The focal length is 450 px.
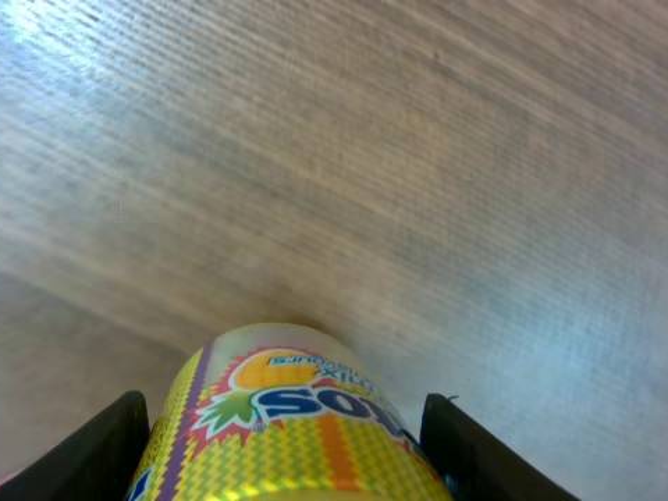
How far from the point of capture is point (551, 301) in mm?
139

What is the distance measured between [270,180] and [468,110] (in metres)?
0.056

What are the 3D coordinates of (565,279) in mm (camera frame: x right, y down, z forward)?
(67, 8, 139)

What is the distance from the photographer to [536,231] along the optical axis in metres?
0.135

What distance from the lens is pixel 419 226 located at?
0.427 ft

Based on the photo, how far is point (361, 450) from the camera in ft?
0.224

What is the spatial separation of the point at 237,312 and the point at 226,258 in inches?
0.65

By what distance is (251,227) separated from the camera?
0.409ft

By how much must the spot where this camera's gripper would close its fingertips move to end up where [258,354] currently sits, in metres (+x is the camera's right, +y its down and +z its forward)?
(-0.007, -0.011, 0.007)

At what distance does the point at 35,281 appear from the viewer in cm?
12.1

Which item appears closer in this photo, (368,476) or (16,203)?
(368,476)

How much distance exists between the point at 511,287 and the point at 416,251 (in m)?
0.030

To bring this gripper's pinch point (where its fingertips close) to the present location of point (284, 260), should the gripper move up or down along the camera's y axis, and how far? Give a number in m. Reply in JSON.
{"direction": "up", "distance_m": 0.032}

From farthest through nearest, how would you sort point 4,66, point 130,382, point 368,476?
point 130,382 > point 4,66 > point 368,476

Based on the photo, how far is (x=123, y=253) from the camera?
0.401 feet

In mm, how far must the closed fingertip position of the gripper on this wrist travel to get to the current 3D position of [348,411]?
21

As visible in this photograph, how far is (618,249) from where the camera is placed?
0.455 feet

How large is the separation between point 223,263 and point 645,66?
12.6 cm

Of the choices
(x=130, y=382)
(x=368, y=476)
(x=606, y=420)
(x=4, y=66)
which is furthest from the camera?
(x=606, y=420)

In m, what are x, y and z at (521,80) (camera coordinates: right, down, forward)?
(0.049, -0.046, 0.125)

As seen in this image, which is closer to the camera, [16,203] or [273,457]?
[273,457]

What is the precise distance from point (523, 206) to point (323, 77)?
0.066 meters

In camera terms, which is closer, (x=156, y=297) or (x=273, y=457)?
(x=273, y=457)

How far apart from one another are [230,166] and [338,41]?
0.043m

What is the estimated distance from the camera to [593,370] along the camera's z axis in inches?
5.74

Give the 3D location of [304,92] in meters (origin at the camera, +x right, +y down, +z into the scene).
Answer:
(-0.008, -0.042, 0.119)

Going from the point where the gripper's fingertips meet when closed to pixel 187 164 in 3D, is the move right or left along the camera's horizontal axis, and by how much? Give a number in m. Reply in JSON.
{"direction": "left", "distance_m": 0.030}
